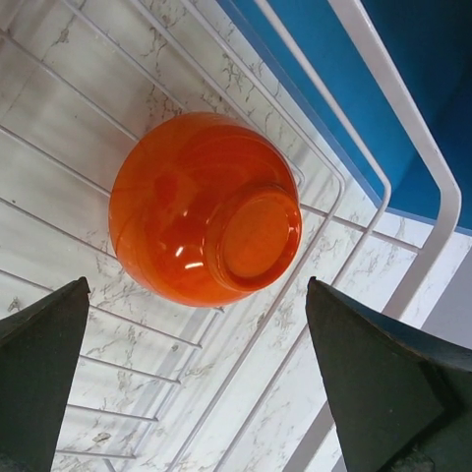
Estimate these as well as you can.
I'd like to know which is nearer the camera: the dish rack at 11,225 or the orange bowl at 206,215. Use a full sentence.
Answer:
Depth-wise, of the dish rack at 11,225 and the orange bowl at 206,215, the nearer is the orange bowl.
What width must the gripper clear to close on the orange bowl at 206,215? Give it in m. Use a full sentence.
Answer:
For the orange bowl at 206,215, the width is 0.100 meters.
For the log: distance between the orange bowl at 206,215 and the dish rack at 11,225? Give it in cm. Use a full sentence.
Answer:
The orange bowl at 206,215 and the dish rack at 11,225 sit about 10.6 centimeters from each other.
